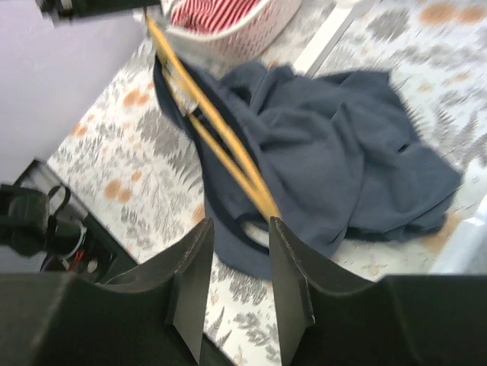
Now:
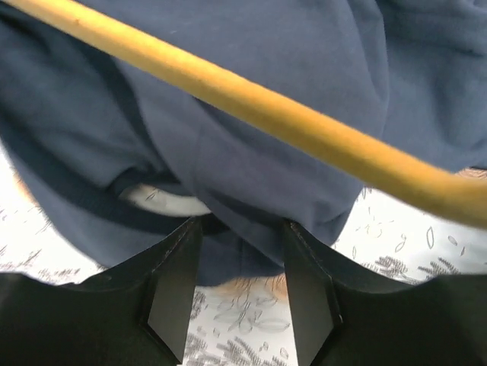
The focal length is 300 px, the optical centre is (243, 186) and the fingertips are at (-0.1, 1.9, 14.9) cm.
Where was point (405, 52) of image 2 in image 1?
[377, 169]
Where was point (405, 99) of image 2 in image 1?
[376, 188]
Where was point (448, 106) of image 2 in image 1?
[393, 192]
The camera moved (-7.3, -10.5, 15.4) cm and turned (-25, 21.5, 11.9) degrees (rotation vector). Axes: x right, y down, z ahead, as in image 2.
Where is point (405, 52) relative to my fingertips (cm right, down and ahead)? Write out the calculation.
Same point in image 1: (377, 169)
Lens distortion: small
Corrected for the turn = (377, 169) rotated by (25, -21.5, -11.9) degrees = (244, 14)
Disparity in x = 244 - 405 = -161 px
Pixels from centre = 244 - 243 = 1 px
Depth = (focal length * move right - pixels from centre * move ahead) / disparity = (300 * (-7.3) - 1 * 15.4) / (-161) = (-2190 - 15.4) / (-161) = -2205.4 / (-161) = 13.7 cm
Right of the camera = (x - centre x) * depth / focal length = (405 - 243) * 13.7 / 300 = 7.4 cm
Down from the camera = (y - centre y) * depth / focal length = (52 - 186) * 13.7 / 300 = -6.1 cm
Offset = (right, down, depth) - fingertips = (7.4, -6.1, 13.7) - (-0.1, 1.9, 14.9) = (7.5, -8.0, -1.2) cm
Would closing now pinch that exact spot? no
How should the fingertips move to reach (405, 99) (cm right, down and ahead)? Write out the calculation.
Same point in image 1: (376, 188)
Lens distortion: small
Corrected for the turn = (376, 188) rotated by (25, -21.5, -11.9) degrees = (246, 37)
Disparity in x = 246 - 405 = -159 px
Pixels from centre = 246 - 243 = 3 px
Depth = (focal length * move right - pixels from centre * move ahead) / disparity = (300 * (-7.3) - 3 * 15.4) / (-159) = (-2190 - 46.2) / (-159) = -2236.2 / (-159) = 14.1 cm
Right of the camera = (x - centre x) * depth / focal length = (405 - 243) * 14.1 / 300 = 7.6 cm
Down from the camera = (y - centre y) * depth / focal length = (99 - 186) * 14.1 / 300 = -4.1 cm
Offset = (right, down, depth) - fingertips = (7.6, -4.1, 14.1) - (-0.1, 1.9, 14.9) = (7.7, -6.0, -0.8) cm
Would closing now pinch that exact spot? no
